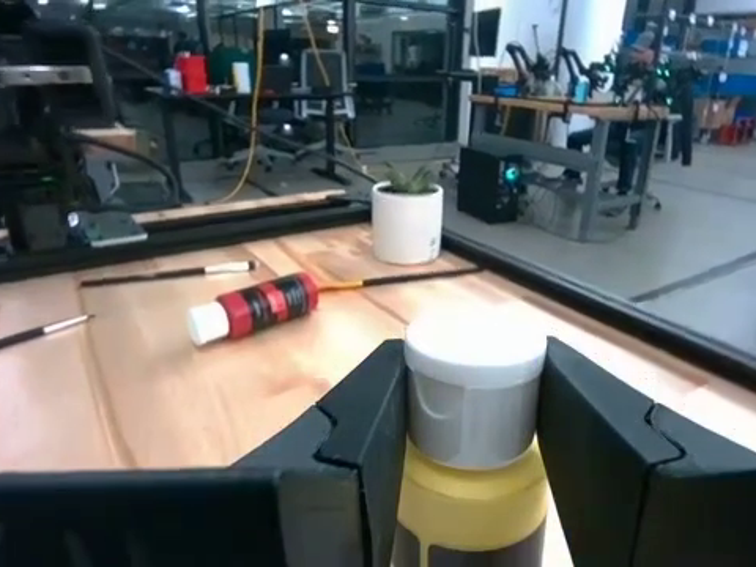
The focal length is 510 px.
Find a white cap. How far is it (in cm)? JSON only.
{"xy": [207, 315], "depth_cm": 36.6}
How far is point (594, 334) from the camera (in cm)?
41.7
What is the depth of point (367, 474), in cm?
6.5
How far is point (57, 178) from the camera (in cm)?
46.9
